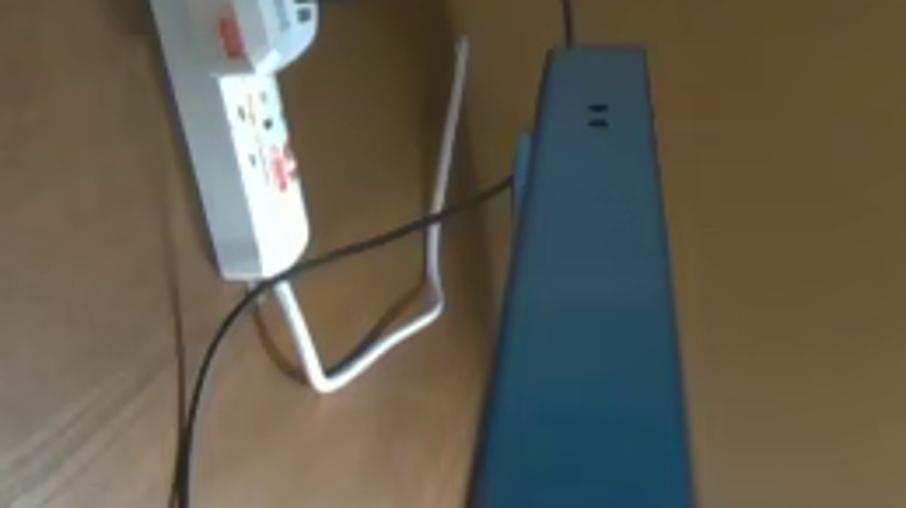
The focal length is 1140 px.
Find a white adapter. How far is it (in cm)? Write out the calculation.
Location: (239, 26)
Opposite edges: (166, 63), (316, 26)
Size in the image = sqrt((316 - 166)^2 + (63 - 26)^2) = 154 px
Physical size: about 6.9 cm
Depth = focal length * physical size / size in the image = 1140 * 6.9 / 154 = 51.1 cm
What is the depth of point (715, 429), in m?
1.000
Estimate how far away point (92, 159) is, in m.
0.465
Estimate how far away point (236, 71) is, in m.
0.504
